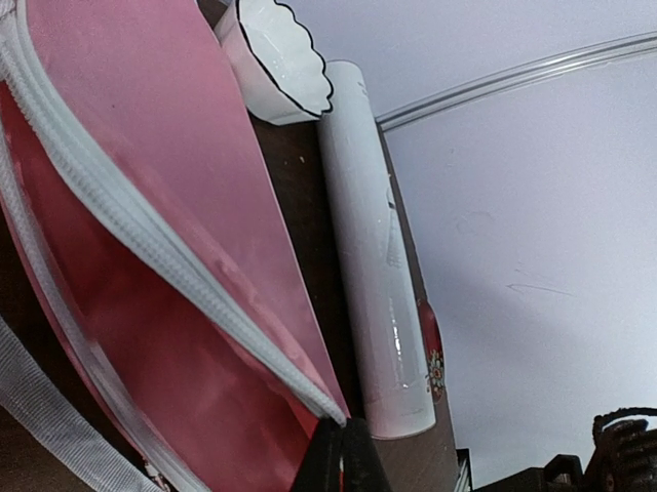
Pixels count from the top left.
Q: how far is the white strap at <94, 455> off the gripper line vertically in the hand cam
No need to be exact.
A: down: 3 cm
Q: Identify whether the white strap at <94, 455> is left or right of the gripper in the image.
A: left
